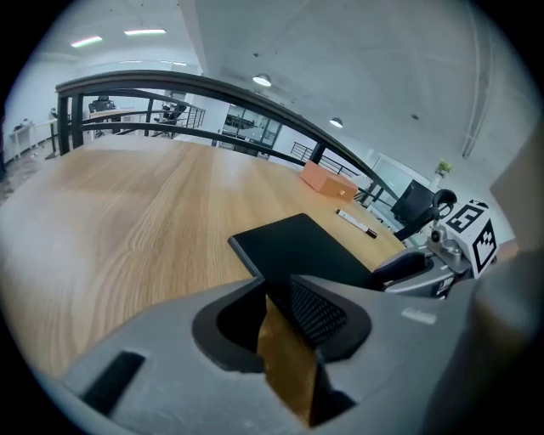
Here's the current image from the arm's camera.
Query: Check: the point at (306, 104) nearer than 200 cm to camera?
[A] Yes
[B] No
Result: B
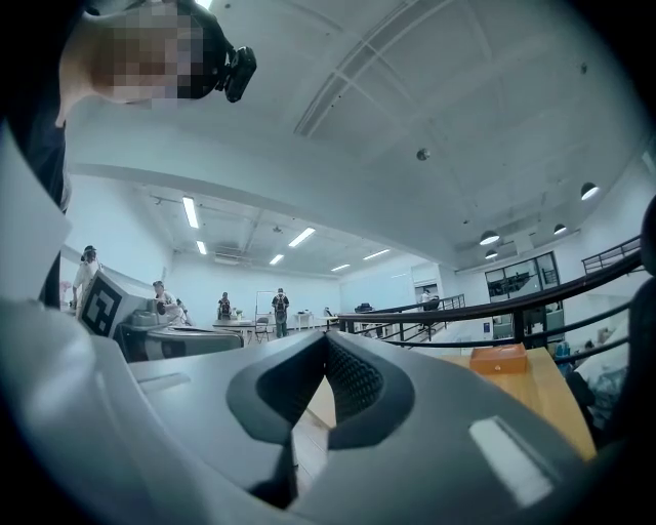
Query: Check: the point at (190, 248) nearer than 200 cm to camera?
[A] No
[B] Yes
Result: A
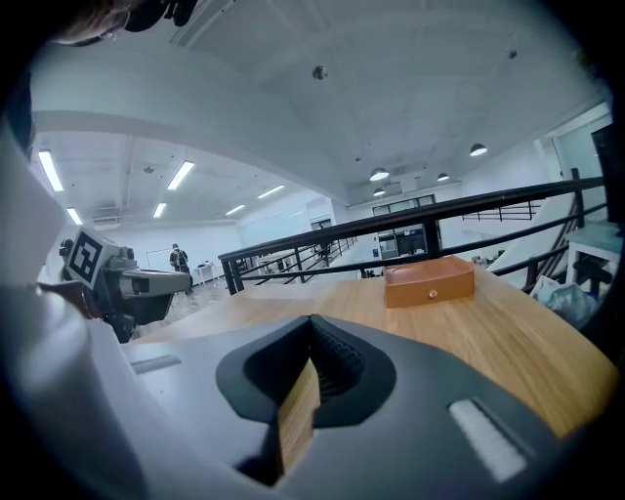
Query: Check: the point at (412, 328) nearer than 20 cm to camera?
[A] No
[B] Yes
Result: A
